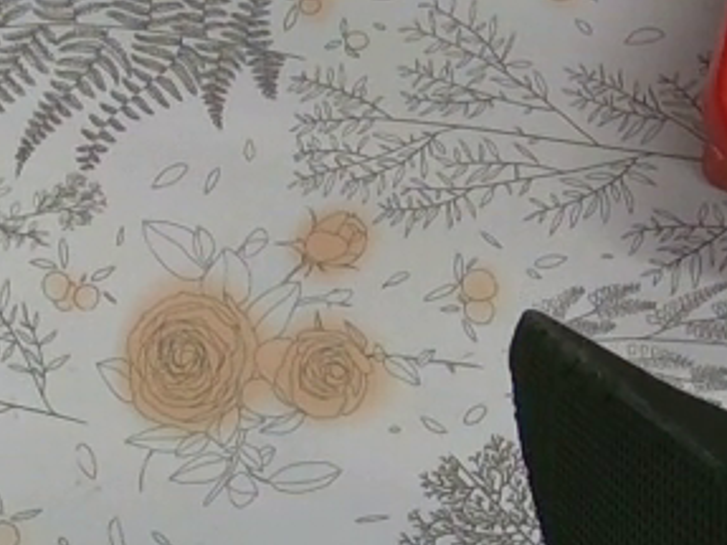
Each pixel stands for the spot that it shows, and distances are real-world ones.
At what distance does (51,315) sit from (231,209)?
0.07 meters

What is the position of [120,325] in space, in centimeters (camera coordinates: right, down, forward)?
(-7.5, 1.6, 30.1)

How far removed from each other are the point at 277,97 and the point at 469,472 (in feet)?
0.41

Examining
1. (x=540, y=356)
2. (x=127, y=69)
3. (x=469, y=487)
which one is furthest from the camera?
(x=127, y=69)

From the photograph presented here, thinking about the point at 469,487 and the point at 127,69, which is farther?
the point at 127,69

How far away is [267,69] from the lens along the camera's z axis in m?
0.31

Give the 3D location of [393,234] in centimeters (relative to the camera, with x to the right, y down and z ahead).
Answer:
(0.9, -1.2, 30.4)

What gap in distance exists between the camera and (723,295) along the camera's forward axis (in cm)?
29.9

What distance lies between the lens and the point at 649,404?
112mm

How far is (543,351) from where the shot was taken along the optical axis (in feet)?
0.45

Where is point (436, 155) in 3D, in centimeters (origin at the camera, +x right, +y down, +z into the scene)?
(2.2, -3.6, 30.7)

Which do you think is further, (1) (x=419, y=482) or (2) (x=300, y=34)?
(2) (x=300, y=34)

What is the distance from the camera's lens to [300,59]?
0.31m

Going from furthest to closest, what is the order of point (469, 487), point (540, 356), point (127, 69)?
point (127, 69), point (469, 487), point (540, 356)

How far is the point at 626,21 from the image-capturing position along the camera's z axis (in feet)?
1.03

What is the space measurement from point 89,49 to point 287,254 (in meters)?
0.10

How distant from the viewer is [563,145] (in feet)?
1.01

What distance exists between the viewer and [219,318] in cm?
30.1

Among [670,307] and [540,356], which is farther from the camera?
[670,307]

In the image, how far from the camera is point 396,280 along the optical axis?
30.2cm

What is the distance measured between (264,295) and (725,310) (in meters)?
0.13

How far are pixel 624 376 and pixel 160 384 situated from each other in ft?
0.66

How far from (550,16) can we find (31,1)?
0.17 metres
